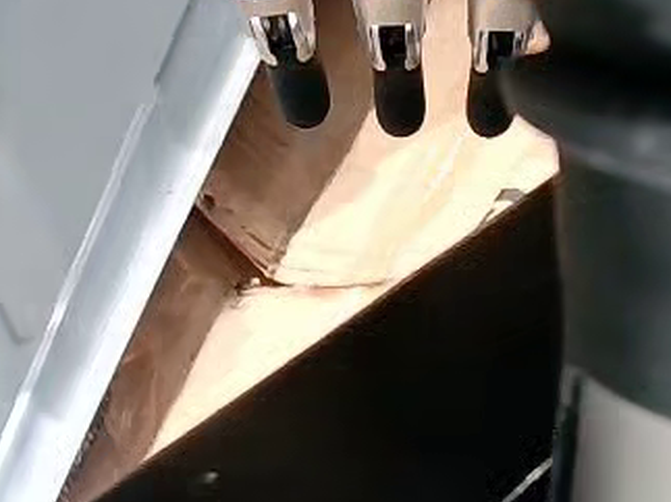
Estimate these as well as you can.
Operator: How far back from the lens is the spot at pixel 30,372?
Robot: 0.294 m
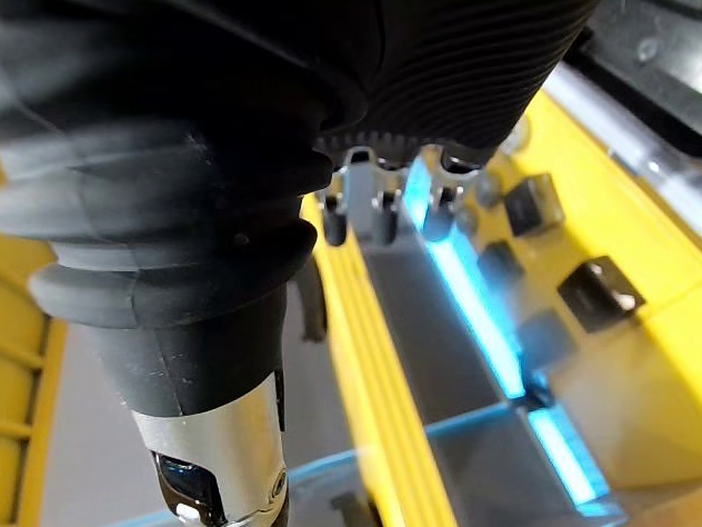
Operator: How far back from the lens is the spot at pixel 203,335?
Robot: 0.063 m
